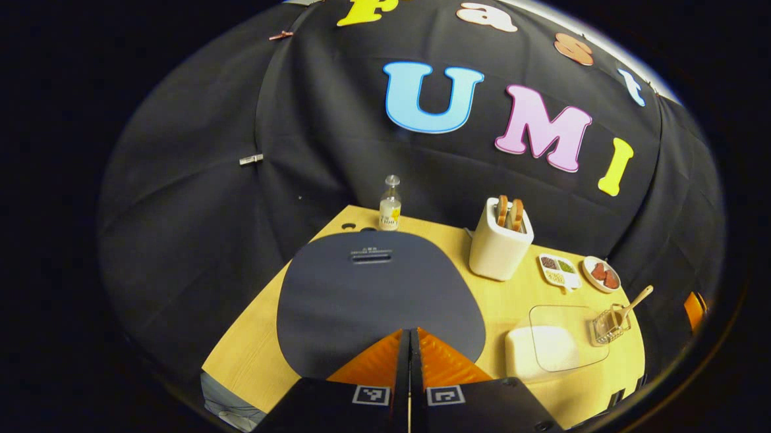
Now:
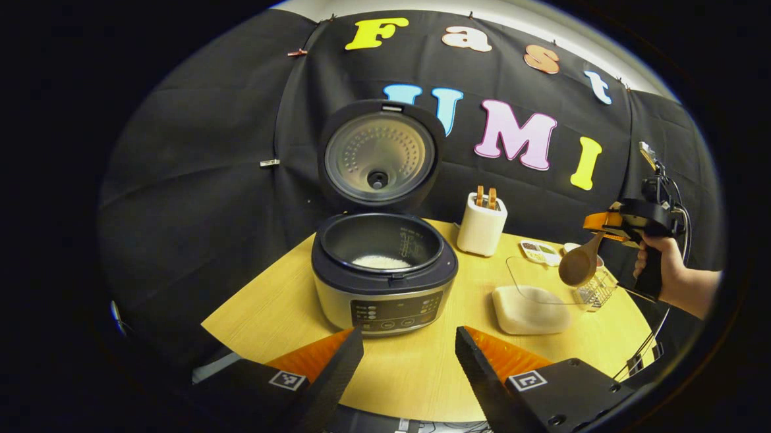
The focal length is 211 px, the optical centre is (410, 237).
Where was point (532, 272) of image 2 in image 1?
[549, 296]
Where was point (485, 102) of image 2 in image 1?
[511, 88]
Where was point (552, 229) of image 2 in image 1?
[573, 237]
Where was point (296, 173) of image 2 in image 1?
[283, 167]
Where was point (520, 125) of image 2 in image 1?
[551, 118]
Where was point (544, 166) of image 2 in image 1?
[573, 167]
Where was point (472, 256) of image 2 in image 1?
[485, 280]
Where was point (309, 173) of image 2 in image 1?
[298, 166]
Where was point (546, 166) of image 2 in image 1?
[575, 167]
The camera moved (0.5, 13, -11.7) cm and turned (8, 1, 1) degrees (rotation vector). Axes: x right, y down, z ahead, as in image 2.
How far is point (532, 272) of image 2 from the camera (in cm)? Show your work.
Match in image 1: (549, 296)
Lens distortion: too large to triangulate
Depth ≈ 56.7 cm
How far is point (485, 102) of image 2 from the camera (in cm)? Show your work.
Match in image 1: (511, 88)
Lens distortion: too large to triangulate
Depth ≈ 66.0 cm
